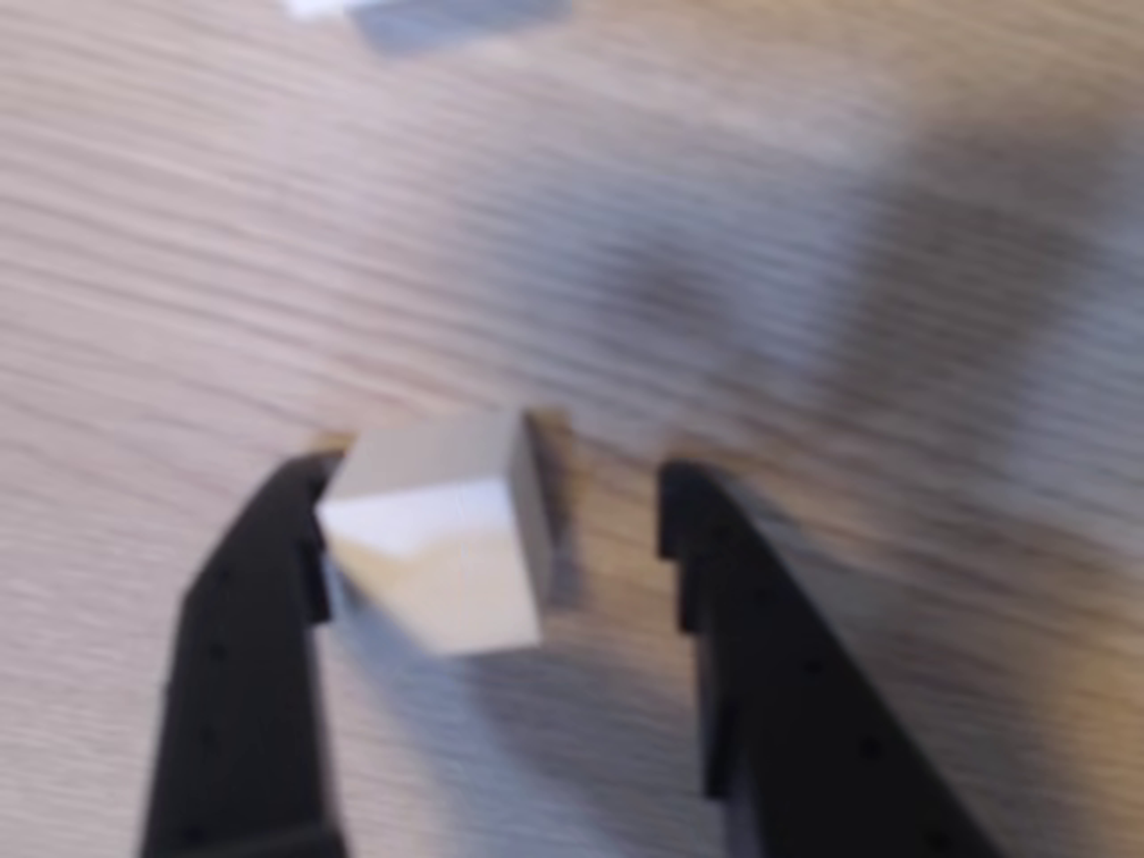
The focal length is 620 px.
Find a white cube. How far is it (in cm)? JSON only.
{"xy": [449, 529], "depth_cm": 9.4}
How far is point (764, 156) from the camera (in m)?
0.096
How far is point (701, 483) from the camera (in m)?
0.107
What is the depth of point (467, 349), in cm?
10.5
